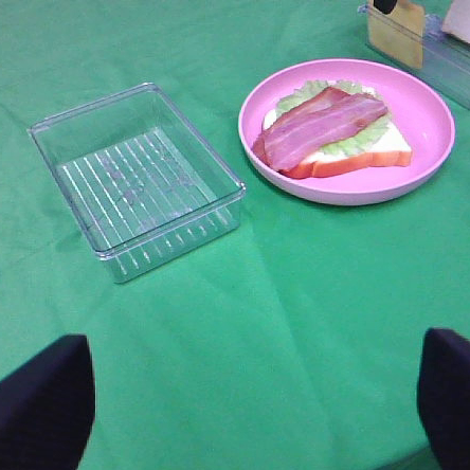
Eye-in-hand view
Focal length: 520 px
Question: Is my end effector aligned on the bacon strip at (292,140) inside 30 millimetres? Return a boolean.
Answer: False

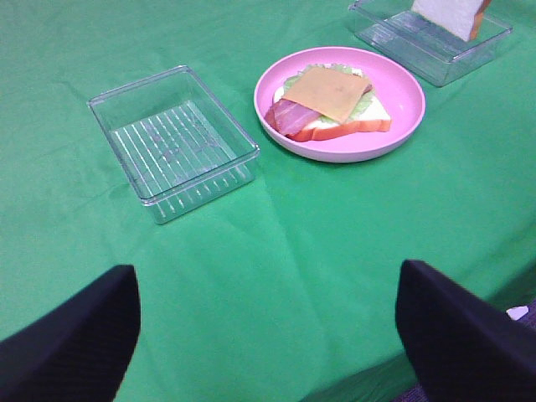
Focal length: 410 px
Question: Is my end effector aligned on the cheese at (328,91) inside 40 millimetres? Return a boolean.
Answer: False

